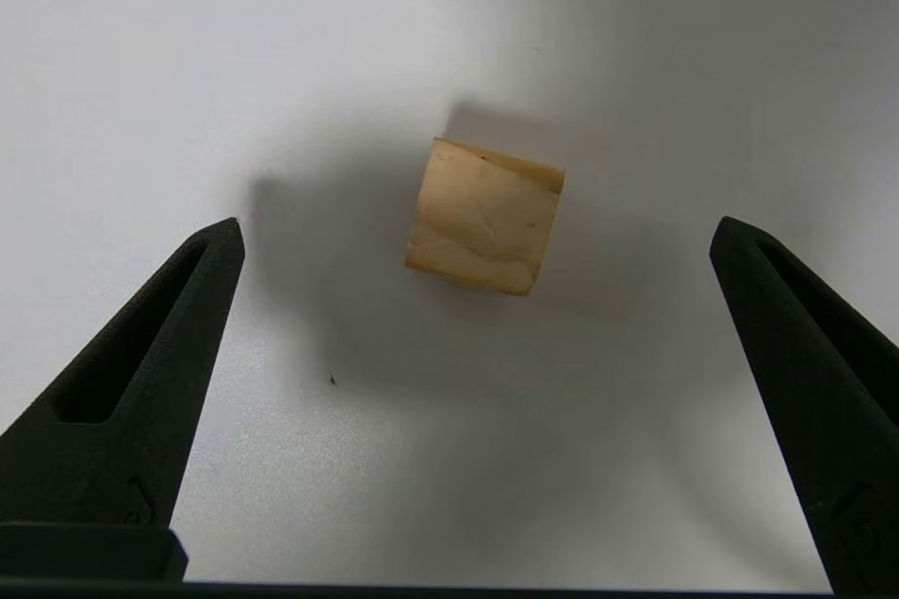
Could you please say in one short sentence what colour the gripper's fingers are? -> The gripper's fingers are black.
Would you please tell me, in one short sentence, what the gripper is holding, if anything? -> The gripper is not holding anything.
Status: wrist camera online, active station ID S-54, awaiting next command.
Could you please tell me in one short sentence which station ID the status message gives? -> The active station ID is S-54.
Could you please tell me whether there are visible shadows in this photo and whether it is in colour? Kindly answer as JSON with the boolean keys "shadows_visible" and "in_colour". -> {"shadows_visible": true, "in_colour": true}
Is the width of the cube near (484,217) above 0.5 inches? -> Yes
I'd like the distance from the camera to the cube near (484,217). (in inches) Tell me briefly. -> Looks like 4.5 inches.
